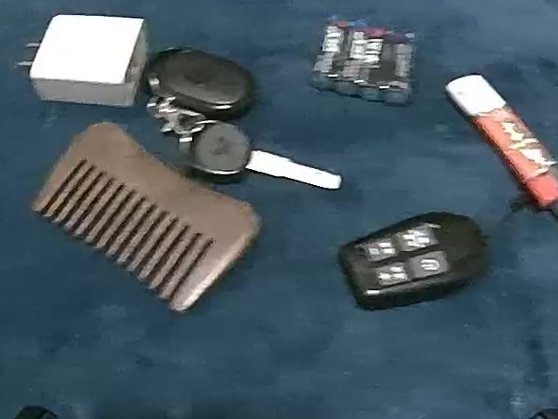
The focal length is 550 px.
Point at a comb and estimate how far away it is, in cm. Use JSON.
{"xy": [165, 229], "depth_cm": 21.6}
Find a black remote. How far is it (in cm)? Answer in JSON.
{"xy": [426, 256], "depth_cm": 21.7}
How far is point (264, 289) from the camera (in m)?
0.21
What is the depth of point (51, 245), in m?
0.21
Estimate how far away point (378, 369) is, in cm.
20.5
